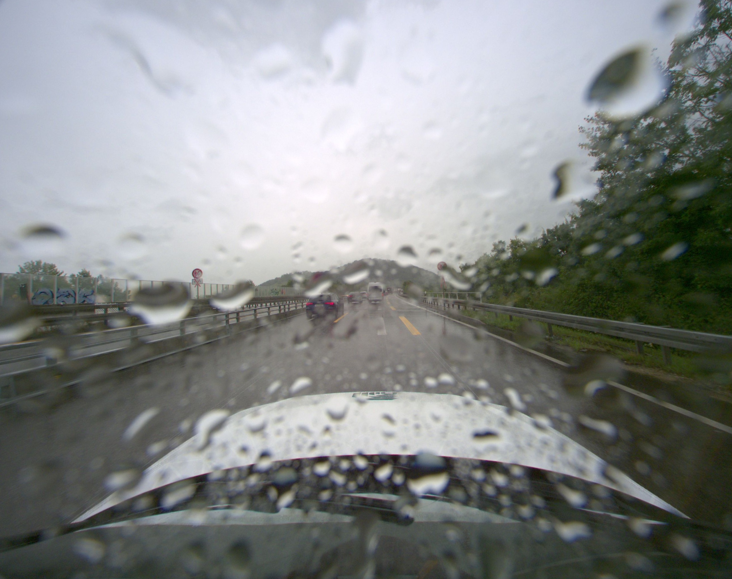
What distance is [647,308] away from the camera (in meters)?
8.28

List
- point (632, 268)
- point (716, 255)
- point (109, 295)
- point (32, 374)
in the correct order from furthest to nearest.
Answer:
point (109, 295) → point (632, 268) → point (716, 255) → point (32, 374)

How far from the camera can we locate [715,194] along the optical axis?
6589mm

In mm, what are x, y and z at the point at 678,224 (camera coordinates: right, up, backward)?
(8697, 1781, -7743)

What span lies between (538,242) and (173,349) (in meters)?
30.7

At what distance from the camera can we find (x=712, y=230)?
7.45 metres

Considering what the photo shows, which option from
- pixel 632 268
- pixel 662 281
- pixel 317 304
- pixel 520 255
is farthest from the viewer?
pixel 520 255

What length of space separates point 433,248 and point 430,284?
2.81 meters

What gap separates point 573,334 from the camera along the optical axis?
311 inches

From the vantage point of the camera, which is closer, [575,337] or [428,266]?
[575,337]

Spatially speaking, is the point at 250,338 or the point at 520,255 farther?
the point at 520,255

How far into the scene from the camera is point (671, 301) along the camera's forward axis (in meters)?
8.05

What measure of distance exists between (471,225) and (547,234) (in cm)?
1370

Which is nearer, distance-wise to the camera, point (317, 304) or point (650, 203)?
point (650, 203)

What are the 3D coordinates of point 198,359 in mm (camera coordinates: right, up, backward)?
(-5043, -2063, -7985)

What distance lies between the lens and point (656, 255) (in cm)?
865

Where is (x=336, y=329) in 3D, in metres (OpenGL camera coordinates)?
(-1.88, -2.23, -14.85)

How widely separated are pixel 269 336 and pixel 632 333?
516 inches

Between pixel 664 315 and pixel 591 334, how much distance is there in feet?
6.76

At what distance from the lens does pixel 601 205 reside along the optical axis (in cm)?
1039

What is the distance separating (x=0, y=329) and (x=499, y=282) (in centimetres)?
3337

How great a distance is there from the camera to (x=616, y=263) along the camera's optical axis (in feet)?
32.2

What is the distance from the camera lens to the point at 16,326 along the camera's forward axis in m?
9.66
